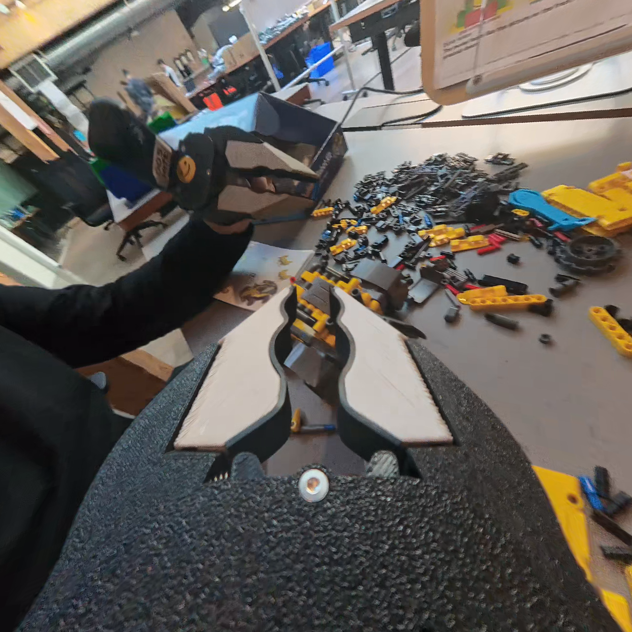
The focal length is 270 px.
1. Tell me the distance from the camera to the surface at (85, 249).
Roughly 4.253 metres
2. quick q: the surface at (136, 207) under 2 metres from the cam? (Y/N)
Y
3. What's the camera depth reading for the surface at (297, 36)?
Roughly 2.910 metres
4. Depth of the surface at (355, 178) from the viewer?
Roughly 0.500 metres
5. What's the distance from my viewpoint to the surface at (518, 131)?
Roughly 0.382 metres
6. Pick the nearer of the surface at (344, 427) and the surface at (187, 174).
The surface at (344, 427)
